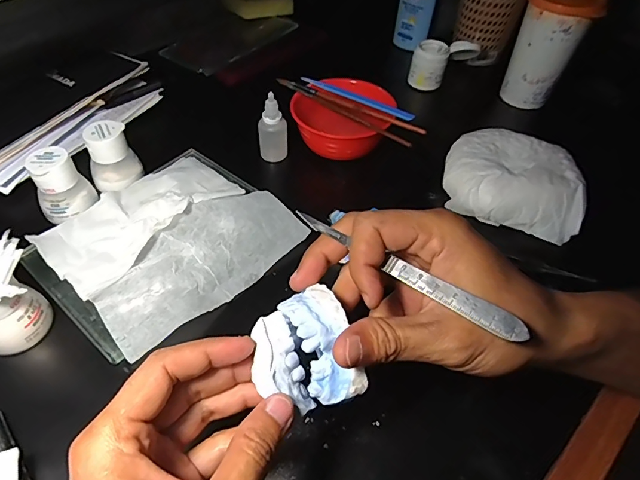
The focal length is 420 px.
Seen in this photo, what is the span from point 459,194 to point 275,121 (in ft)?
0.642

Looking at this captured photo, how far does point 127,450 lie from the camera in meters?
0.171

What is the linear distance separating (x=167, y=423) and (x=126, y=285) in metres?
0.150

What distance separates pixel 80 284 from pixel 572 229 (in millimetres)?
417

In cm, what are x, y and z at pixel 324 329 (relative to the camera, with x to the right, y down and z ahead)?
(0.2, 4.6, 22.1)

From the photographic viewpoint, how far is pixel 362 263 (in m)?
0.225

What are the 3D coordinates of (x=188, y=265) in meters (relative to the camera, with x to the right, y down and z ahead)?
(-0.111, 0.022, 0.349)

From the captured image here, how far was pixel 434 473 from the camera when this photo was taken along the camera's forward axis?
0.272m

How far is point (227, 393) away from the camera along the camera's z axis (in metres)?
0.227

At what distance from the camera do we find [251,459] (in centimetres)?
18.2

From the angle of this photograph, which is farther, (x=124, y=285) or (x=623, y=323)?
(x=124, y=285)

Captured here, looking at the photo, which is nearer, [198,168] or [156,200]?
[156,200]

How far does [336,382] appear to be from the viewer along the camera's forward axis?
223 millimetres

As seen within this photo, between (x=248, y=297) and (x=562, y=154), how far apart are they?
33.1 centimetres

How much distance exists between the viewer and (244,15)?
666mm

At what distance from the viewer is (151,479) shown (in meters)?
0.171

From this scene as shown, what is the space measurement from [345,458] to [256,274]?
157 millimetres

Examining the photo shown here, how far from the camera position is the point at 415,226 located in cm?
22.5

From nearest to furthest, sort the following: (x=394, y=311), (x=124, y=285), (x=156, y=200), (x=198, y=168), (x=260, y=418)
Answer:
(x=260, y=418)
(x=394, y=311)
(x=124, y=285)
(x=156, y=200)
(x=198, y=168)

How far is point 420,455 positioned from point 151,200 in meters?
0.302

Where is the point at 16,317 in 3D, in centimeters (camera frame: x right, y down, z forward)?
(-21.8, 5.6, 29.0)

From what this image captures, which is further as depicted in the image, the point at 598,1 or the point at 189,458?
the point at 598,1

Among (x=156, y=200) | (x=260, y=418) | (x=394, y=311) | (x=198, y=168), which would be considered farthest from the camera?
(x=198, y=168)
